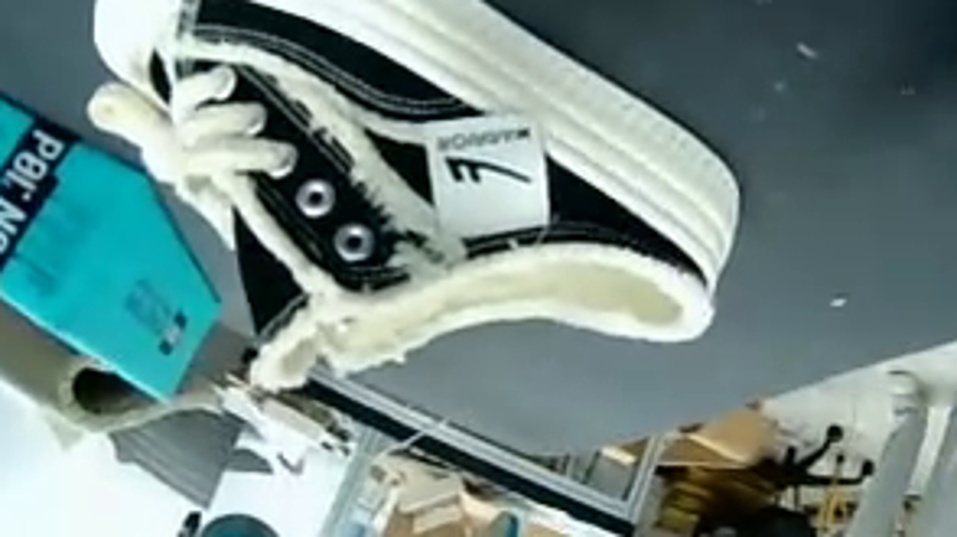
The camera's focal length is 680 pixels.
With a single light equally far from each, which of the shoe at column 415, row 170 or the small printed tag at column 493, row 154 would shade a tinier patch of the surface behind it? The small printed tag.
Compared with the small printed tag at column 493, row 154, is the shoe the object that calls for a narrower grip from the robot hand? No.
